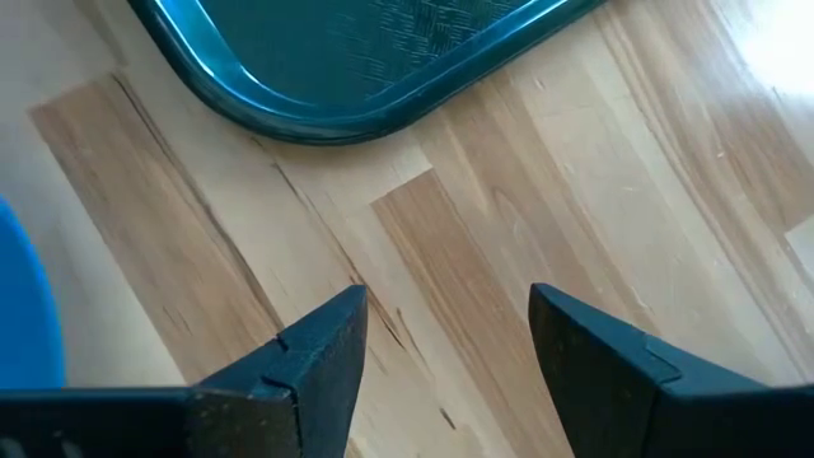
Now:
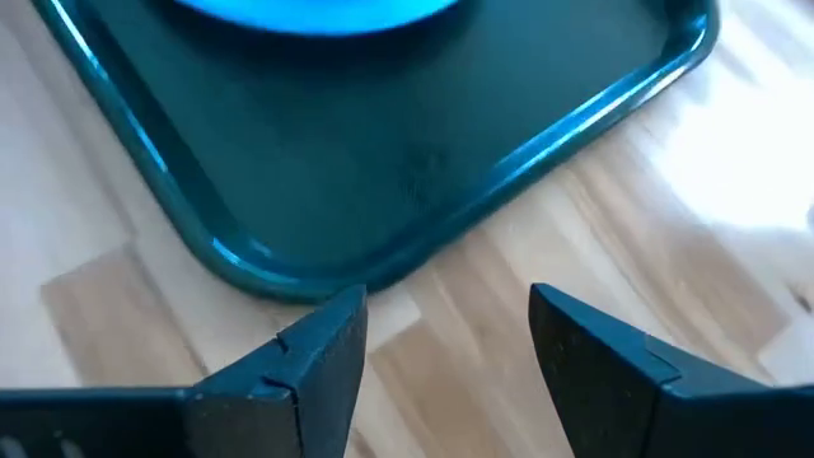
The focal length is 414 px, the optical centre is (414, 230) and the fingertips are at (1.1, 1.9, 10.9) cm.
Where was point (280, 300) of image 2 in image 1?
[282, 139]
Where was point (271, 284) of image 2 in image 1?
[271, 124]
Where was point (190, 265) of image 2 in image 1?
[183, 95]
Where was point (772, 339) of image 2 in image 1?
[806, 219]
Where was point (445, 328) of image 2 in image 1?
[453, 181]
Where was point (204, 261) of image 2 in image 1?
[200, 96]
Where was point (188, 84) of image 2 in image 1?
out of view
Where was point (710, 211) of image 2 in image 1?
[770, 75]
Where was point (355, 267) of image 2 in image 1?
[359, 108]
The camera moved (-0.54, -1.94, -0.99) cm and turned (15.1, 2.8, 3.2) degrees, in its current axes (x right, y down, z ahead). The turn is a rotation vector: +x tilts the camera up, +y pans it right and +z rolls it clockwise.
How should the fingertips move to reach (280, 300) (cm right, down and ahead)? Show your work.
Match in image 1: (282, 139)
Lens distortion: small
With the camera's turn undone = (282, 139) rotated by (-15.1, -2.8, -3.2) degrees = (260, 257)
Parallax in y = 257 - 300 = -43 px
Pixels from centre = 257 - 230 = 27 px
Depth = (focal length * move down - pixels from centre * move ahead) / parallax = (414 * (-1.94) - 27 * (-0.99)) / (-43) = (-803.16 - (-26.73)) / (-43) = -776.43 / (-43) = 18.1 cm
Right of the camera = (x - centre x) * depth / focal length = (280 - 414) * 18.1 / 414 = -5.9 cm
Down from the camera = (y - centre y) * depth / focal length = (300 - 230) * 18.1 / 414 = 3.1 cm
From the fingertips = (right, down, depth) - fingertips = (-5.9, 3.1, 18.1) - (1.1, 1.9, 10.9) = (-7.0, 1.2, 7.2) cm
Would closing now pinch that exact spot? no
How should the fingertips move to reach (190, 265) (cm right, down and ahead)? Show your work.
Match in image 1: (183, 95)
Lens distortion: small
With the camera's turn undone = (183, 95) rotated by (-15.1, -2.8, -3.2) degrees = (163, 220)
Parallax in y = 220 - 265 = -45 px
Pixels from centre = 220 - 230 = -10 px
Depth = (focal length * move down - pixels from centre * move ahead) / parallax = (414 * (-1.94) - (-10) * (-0.99)) / (-45) = (-803.16 - 9.9) / (-45) = -813.06 / (-45) = 18.1 cm
Right of the camera = (x - centre x) * depth / focal length = (190 - 414) * 18.1 / 414 = -9.8 cm
Down from the camera = (y - centre y) * depth / focal length = (265 - 230) * 18.1 / 414 = 1.5 cm
From the fingertips = (right, down, depth) - fingertips = (-9.8, 1.5, 18.1) - (1.1, 1.9, 10.9) = (-10.9, -0.4, 7.2) cm
Would closing now pinch that exact spot? no
